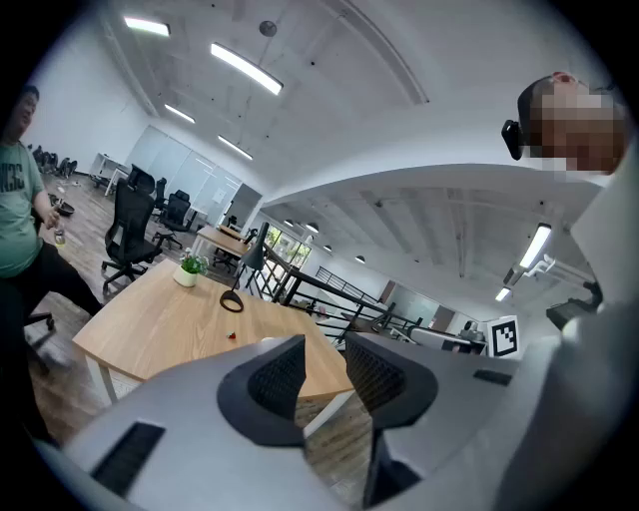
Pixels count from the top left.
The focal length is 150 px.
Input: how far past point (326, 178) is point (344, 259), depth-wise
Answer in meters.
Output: 4.94 metres
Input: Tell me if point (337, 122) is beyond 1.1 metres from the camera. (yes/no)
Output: yes
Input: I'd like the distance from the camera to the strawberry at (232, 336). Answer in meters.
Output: 0.54 metres
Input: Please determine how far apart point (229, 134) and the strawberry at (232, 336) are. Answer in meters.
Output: 6.08 metres
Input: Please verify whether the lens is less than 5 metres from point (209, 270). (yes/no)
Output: yes
